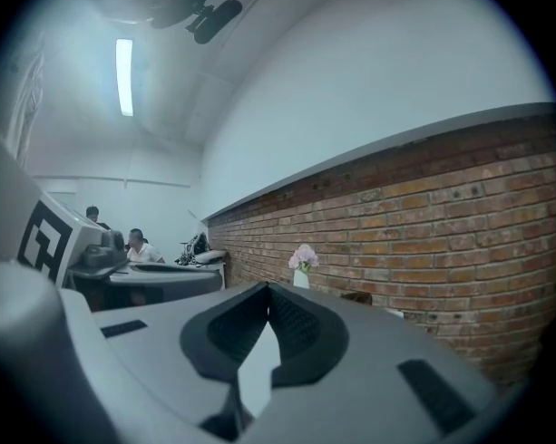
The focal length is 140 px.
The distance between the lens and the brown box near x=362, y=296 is 1.4 feet.
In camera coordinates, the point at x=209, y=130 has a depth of 7.0 feet.
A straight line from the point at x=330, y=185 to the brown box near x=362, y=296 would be 1.8 feet long.
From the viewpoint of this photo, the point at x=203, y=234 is 6.2 feet away.
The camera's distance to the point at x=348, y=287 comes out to 2.0 feet.
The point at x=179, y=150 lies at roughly 7.2 feet from the camera.
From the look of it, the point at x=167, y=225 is 6.5 feet from the camera.
